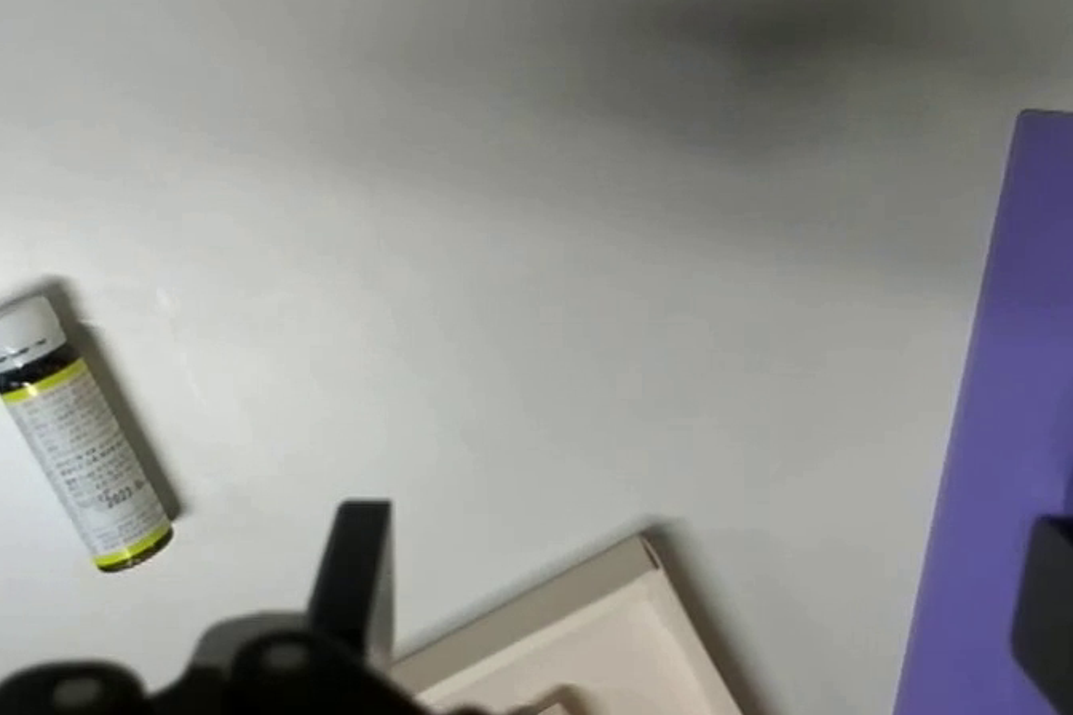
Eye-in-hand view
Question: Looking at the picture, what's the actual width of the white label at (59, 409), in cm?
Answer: 2.3 cm

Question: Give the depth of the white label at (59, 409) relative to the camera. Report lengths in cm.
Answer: 31.6 cm

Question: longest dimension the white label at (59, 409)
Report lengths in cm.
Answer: 5.5 cm

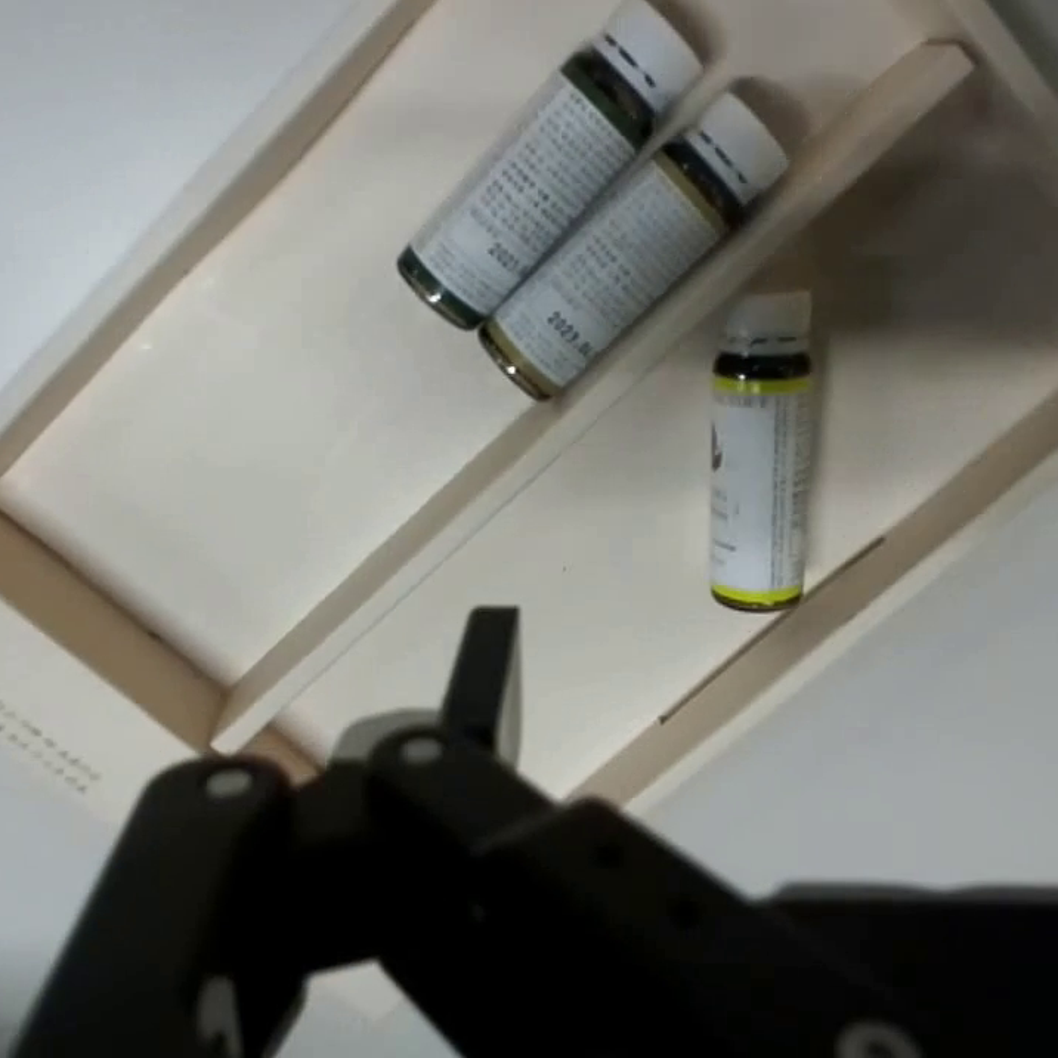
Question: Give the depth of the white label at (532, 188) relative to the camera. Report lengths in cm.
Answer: 23.9 cm

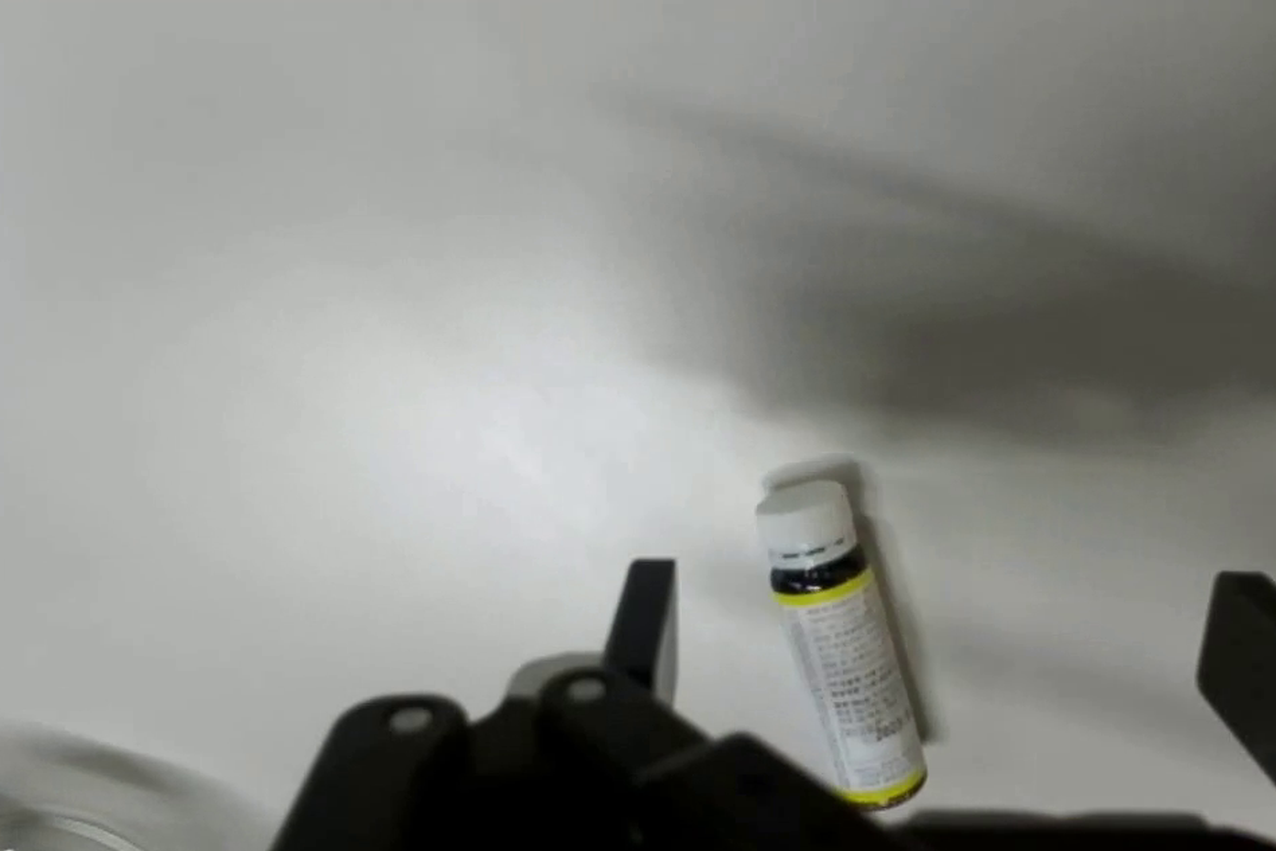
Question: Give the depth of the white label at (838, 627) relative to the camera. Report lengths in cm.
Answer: 22.3 cm

